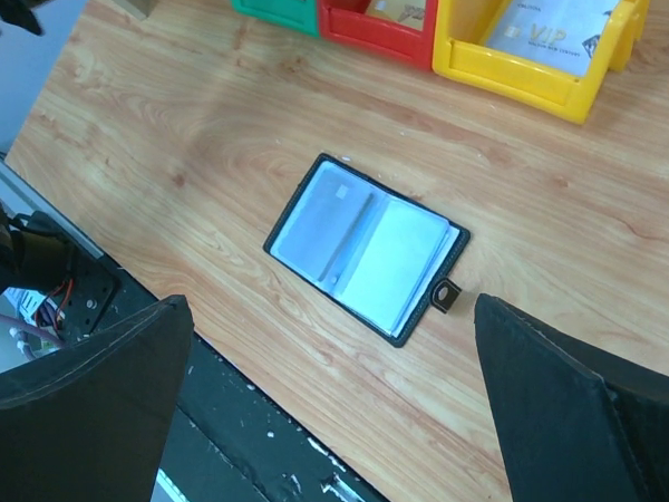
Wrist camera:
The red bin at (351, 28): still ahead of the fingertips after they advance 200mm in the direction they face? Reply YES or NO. YES.
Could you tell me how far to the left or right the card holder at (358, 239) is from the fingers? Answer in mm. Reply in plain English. To be in line with the card holder at (358, 239), the fingertips should slide 27mm to the right.
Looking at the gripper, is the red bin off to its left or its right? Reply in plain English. Relative to the end effector, the red bin falls on the right.
